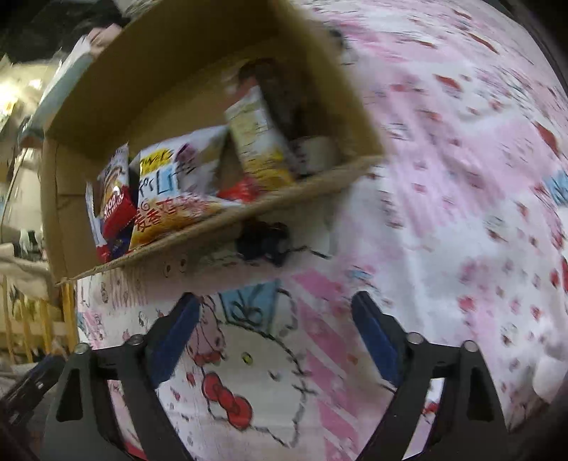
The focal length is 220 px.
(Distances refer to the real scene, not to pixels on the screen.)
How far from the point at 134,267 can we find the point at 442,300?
28.9cm

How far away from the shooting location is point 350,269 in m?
0.139

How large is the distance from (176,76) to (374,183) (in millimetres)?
221

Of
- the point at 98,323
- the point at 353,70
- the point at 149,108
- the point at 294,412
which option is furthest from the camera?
the point at 98,323

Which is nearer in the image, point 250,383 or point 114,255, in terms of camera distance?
point 250,383

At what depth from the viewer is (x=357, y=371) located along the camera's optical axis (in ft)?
0.379

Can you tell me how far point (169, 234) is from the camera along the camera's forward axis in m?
0.138

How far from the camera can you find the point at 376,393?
0.342ft

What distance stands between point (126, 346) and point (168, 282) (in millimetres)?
134

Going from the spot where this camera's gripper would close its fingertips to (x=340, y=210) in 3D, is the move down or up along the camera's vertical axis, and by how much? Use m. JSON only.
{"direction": "up", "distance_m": 0.055}

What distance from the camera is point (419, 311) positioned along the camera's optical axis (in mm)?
112

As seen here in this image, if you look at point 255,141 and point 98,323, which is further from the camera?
point 98,323

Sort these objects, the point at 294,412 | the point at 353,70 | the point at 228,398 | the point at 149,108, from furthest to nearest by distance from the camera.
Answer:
the point at 149,108 > the point at 353,70 > the point at 228,398 > the point at 294,412

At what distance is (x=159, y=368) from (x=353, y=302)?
9.8 cm

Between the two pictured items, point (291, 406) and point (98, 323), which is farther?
point (98, 323)

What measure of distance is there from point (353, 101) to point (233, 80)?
150mm

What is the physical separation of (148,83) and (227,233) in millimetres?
185

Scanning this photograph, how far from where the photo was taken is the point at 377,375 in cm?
10.9

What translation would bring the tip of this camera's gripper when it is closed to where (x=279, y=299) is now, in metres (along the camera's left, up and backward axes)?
(-0.002, -0.008, -0.022)

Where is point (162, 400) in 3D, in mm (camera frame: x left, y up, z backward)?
(119, -173, -158)

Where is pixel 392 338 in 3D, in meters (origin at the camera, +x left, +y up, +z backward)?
(-0.046, -0.040, -0.069)

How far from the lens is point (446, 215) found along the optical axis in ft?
0.381

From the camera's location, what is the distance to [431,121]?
127mm

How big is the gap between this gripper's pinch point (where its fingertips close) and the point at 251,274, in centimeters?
4.0

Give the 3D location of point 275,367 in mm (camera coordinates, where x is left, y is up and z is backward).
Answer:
(0, -96, -138)

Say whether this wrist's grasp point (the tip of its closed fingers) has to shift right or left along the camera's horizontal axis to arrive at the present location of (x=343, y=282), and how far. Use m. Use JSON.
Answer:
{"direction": "right", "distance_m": 0.044}

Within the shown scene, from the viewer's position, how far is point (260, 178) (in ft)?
0.456
